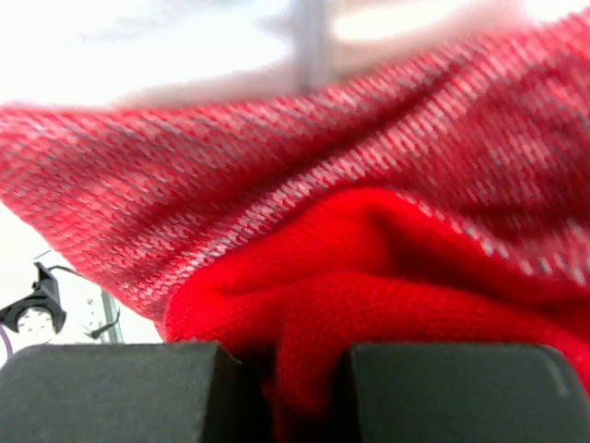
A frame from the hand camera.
checking depth order, the spot at (560, 415) or the spot at (29, 244) nearer the camera?
spot at (560, 415)

How much distance separates the camera from the spot at (21, 281), in mm? Number only.
454

What is the distance between the spot at (21, 281) and the spot at (422, 403), measured point to point, in mm? Number only.
560

What is the distance between the camera and the spot at (427, 428), in mm? Number only.
30

Depth of the spot at (539, 395) from the viewer, in mm? Number only.
31

